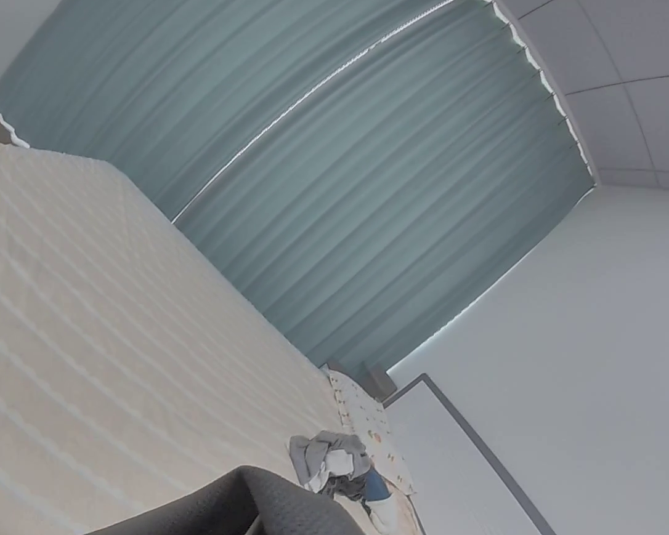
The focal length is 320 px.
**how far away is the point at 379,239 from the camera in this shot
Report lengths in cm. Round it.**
around 201cm

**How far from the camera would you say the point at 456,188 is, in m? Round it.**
around 2.04m

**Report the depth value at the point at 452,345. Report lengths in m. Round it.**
around 1.97m

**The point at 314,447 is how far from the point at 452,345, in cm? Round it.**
around 144cm

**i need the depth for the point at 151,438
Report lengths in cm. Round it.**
around 42cm

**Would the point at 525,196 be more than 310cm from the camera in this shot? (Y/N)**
N

